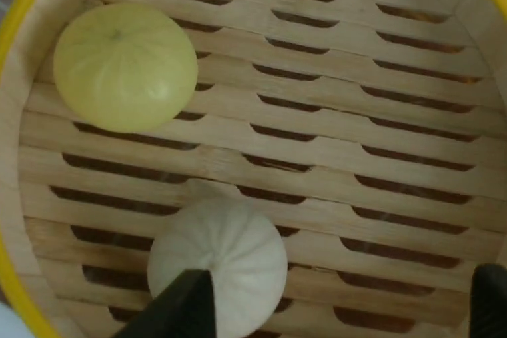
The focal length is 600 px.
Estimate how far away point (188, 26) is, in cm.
28.0
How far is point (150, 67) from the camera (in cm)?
23.4
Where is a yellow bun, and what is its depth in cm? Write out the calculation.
Position in the image: (124, 51)
Edges: (54, 68), (196, 68)
Span in the image = 196 − 54 = 142 px
True span ≈ 5.4 cm
Depth = focal length × true span / span in the image = 600 × 5.4 / 142 = 22.8 cm
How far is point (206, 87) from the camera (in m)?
0.274
